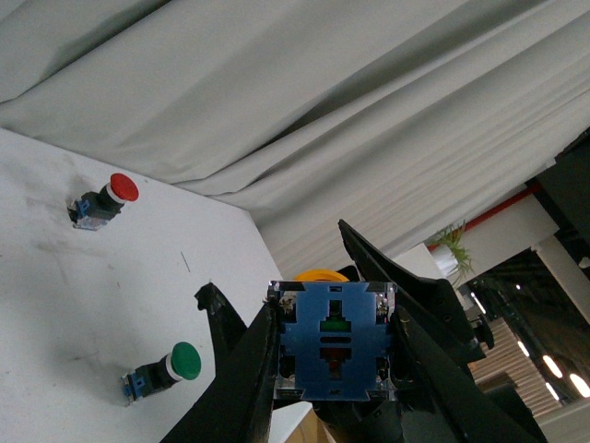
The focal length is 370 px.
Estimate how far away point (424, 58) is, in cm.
63.9
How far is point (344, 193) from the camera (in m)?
0.96
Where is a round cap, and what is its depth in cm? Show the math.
Location: (185, 355)
Edges: (186, 342), (186, 378)
Size in the image = 378 - 342 = 36 px
True size ≈ 3.4 cm
Depth = focal length * true size / size in the image = 370 * 3.4 / 36 = 34.9 cm
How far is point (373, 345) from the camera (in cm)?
8.9
